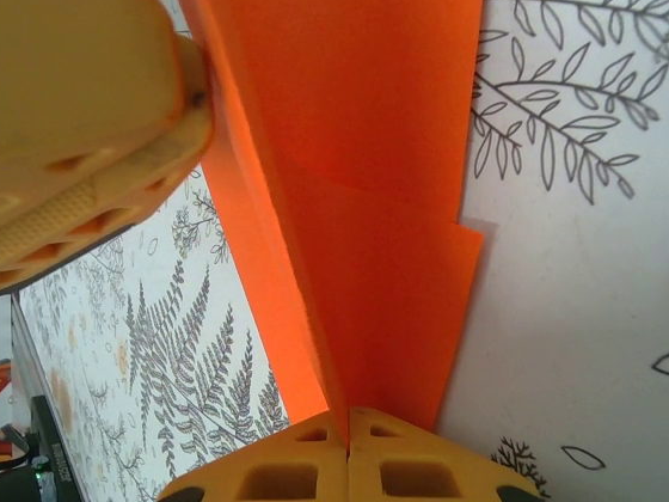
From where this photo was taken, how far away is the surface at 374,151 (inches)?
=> 3.3 inches.
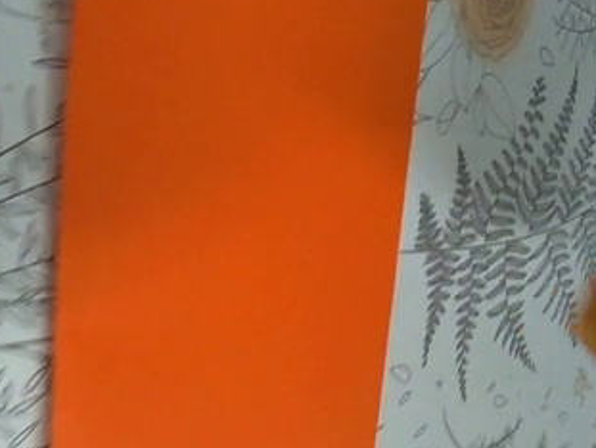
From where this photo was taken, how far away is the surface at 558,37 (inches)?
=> 9.4 inches.
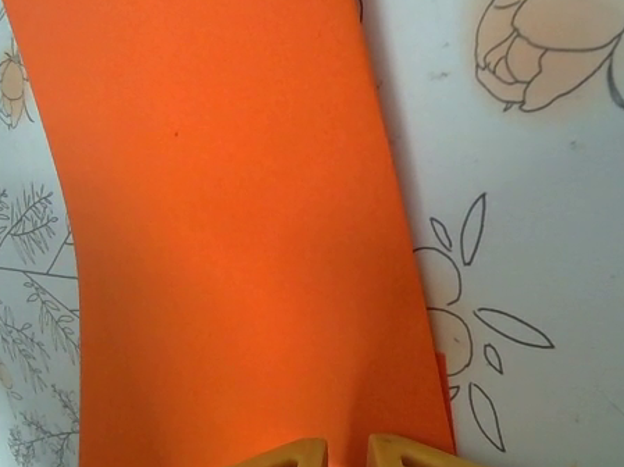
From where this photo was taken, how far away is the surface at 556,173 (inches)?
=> 2.6 inches.
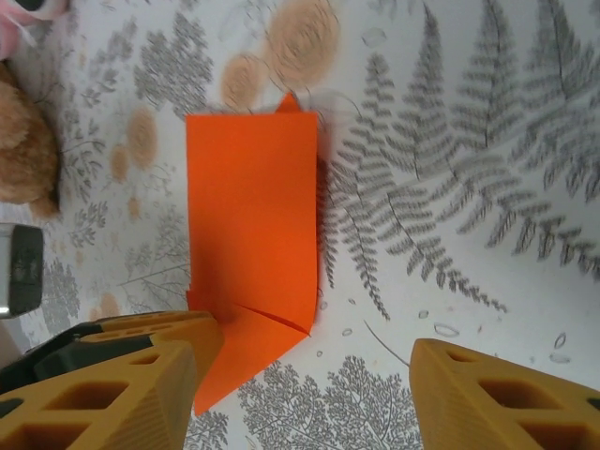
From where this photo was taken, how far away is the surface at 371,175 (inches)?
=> 5.6 inches.
